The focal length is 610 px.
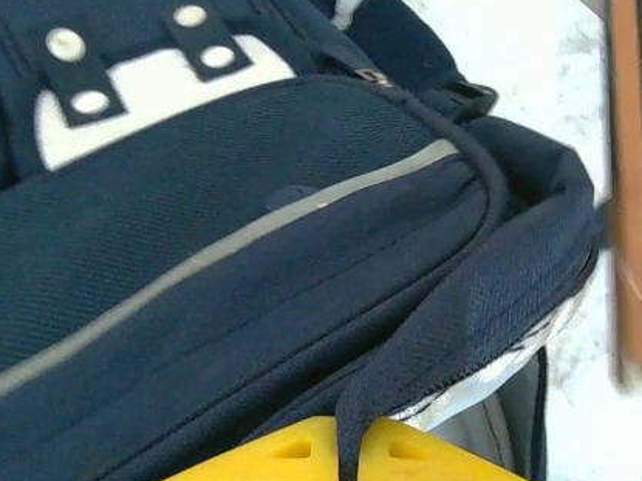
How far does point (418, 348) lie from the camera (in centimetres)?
10.1

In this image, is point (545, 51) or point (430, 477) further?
point (545, 51)

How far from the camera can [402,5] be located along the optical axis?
0.322 m

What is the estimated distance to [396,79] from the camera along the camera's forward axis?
31.8 cm

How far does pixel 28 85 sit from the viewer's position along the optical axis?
28.5 centimetres

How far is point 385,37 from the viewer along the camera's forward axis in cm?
32.1

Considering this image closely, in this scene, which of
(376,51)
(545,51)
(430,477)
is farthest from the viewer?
(545,51)

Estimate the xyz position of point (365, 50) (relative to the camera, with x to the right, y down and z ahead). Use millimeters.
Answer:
(24, -100, 322)

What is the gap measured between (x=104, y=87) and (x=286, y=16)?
10.2 cm

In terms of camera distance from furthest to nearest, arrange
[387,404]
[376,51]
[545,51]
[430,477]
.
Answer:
1. [545,51]
2. [376,51]
3. [387,404]
4. [430,477]

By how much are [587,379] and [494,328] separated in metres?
0.246

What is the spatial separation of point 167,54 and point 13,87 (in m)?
0.071

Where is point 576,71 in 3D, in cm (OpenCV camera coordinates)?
(18.0, -11.9, 42.3)

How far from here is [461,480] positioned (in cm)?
7.0

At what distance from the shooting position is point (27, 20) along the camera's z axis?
30.4 centimetres

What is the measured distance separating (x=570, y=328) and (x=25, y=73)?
311 mm

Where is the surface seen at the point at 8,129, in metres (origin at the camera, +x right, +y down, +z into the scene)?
(-0.139, -0.050, 0.276)

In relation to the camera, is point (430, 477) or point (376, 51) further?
point (376, 51)

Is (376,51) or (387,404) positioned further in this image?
(376,51)

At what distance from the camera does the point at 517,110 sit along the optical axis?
399 mm

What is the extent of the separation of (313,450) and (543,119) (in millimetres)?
370

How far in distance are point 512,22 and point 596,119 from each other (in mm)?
94

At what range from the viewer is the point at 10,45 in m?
0.293
